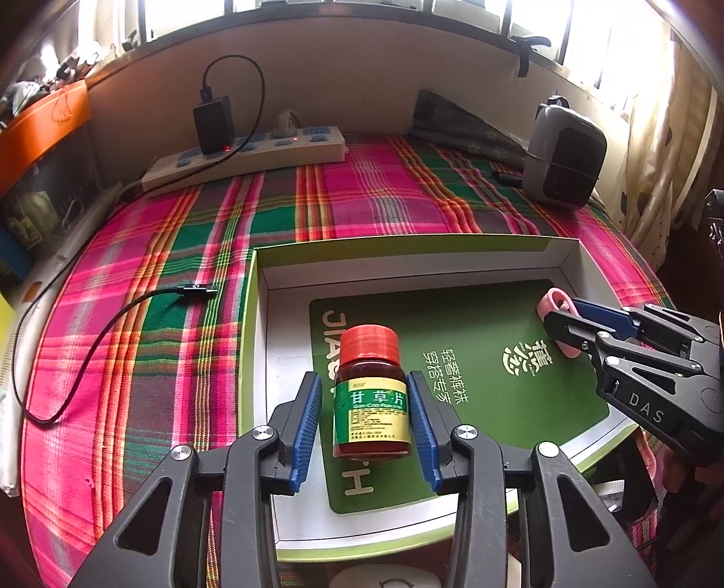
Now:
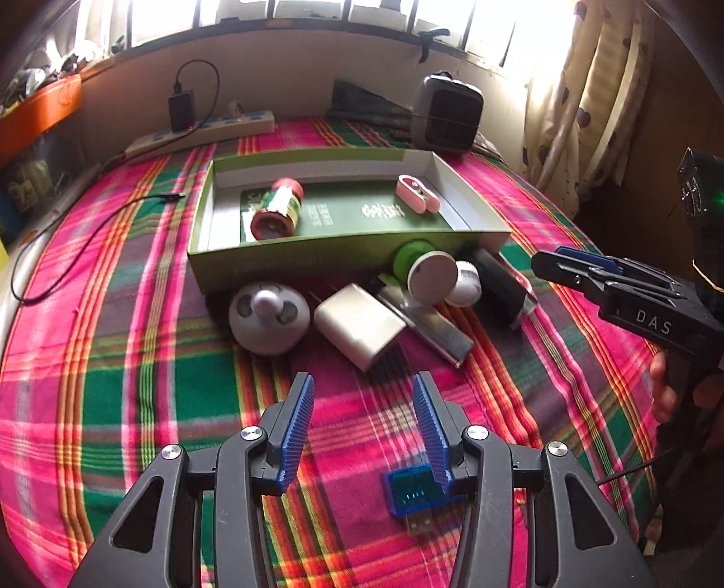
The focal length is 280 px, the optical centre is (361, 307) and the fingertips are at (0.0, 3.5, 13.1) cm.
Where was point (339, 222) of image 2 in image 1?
[475, 392]
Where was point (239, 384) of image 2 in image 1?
out of view
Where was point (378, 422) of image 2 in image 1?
out of view
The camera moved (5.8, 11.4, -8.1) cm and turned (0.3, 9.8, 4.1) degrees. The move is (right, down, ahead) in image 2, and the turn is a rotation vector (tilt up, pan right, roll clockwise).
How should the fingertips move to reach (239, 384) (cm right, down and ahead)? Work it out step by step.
Match in image 1: out of view, so can't triangulate
Depth by eye ≈ 13.3 cm
Right of the camera ≈ -6.4 cm
Down from the camera ≈ 4.1 cm
From the fingertips = (right, down, depth) - fingertips = (-6.4, 4.1, 13.3) - (0.0, 3.5, 13.1) = (-6.4, 0.6, 0.2) cm
Is that point where the fingertips would close? no
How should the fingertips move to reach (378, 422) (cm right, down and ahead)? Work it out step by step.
Match in image 1: out of view, so can't triangulate
Depth by eye ≈ 13.3 cm
Right of the camera ≈ 0.9 cm
Down from the camera ≈ 5.8 cm
From the fingertips = (right, down, depth) - fingertips = (0.9, 5.8, 13.3) - (0.0, 3.5, 13.1) = (0.9, 2.3, 0.2) cm
Is that point where the fingertips would close? no
